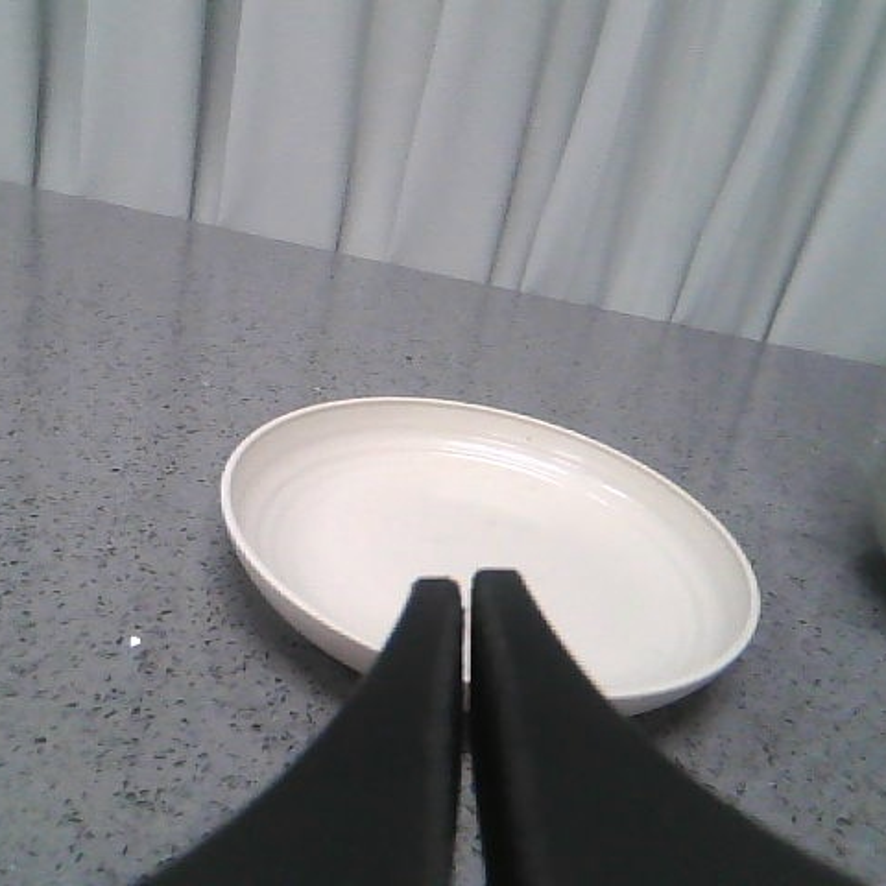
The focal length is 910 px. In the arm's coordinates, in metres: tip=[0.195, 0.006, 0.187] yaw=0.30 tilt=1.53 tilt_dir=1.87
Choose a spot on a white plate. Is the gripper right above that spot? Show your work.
White plate: at (482, 538)
Where the gripper would land: below the picture
Gap right in the picture ≈ 0.037 m
Gap up in the picture ≈ 0.211 m
Picture right, in the arm's axes = (cos(yaw), sin(yaw)) = (cos(0.30), sin(0.30)) = (0.955, 0.296)
Picture up, in the arm's axes = (-sin(yaw), cos(yaw)) = (-0.296, 0.955)
Move = gap right × picture right + gap up × picture up = 0.037 × (0.955, 0.296) + 0.211 × (-0.296, 0.955) = (-0.027, 0.212) m
New position = tip + move = (0.195, 0.006) + (-0.027, 0.212) = (0.168, 0.218) m
Distance to move = √((-0.027)² + 0.212²) = 0.214 m
Lined up (within 0.02 m)? 0.214 ≥ 0.02, so no
